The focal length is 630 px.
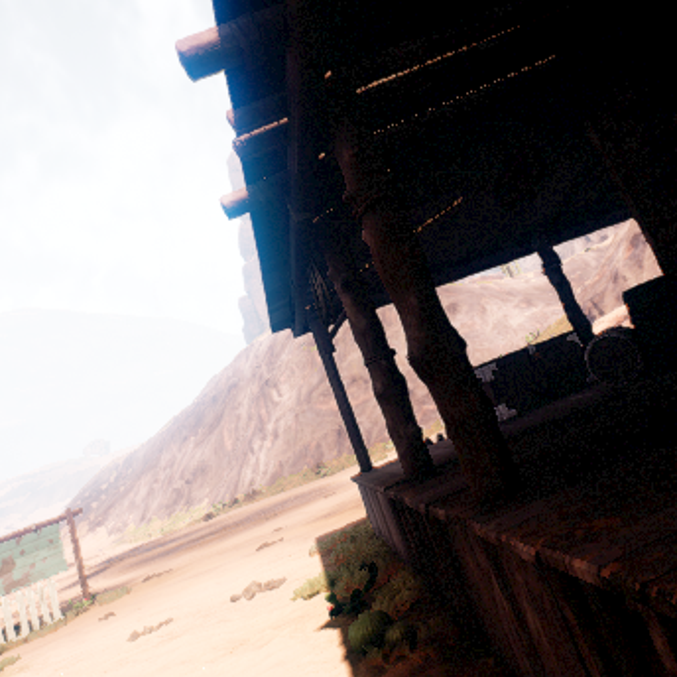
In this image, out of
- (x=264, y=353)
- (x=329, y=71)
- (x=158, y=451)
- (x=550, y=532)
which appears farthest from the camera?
(x=158, y=451)

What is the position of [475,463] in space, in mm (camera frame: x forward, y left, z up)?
(3659, -761, -664)

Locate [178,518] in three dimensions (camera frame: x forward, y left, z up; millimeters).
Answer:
(51985, 12449, -13496)

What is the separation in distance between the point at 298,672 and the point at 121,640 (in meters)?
5.95

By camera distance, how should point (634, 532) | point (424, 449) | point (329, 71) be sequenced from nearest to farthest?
1. point (634, 532)
2. point (329, 71)
3. point (424, 449)

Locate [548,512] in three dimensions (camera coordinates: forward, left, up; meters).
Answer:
(2.97, -0.94, -0.75)

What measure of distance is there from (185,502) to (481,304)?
1148 inches

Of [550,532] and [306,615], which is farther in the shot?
[306,615]

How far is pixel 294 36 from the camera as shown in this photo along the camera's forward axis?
2.92 m

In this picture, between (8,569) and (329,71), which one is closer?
(329,71)

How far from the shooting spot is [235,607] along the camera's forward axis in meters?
9.44

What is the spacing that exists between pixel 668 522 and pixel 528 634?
4.91ft

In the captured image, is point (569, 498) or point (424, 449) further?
point (424, 449)

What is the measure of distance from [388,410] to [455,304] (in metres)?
40.4

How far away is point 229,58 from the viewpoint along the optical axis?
298cm

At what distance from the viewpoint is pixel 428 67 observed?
4322 millimetres

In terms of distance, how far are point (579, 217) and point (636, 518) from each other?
1032 cm

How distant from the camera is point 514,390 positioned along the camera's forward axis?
374 inches

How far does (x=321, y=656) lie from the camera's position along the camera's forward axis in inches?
226

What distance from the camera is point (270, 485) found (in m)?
42.2

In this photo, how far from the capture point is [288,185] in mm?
4924

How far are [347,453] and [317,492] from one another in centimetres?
1436

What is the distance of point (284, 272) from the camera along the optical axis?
7.86 meters
